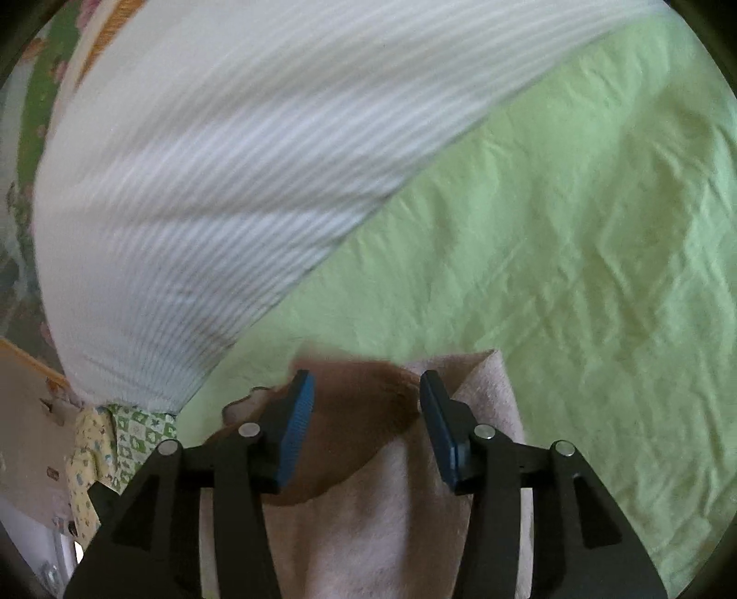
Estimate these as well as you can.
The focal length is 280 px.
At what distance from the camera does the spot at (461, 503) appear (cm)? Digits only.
11.5
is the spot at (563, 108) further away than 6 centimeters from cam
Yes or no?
Yes.
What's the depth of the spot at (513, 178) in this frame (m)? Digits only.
0.156
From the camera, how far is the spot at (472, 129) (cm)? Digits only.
17.1
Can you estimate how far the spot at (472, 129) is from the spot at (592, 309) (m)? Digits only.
0.148
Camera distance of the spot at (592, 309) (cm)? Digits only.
11.4
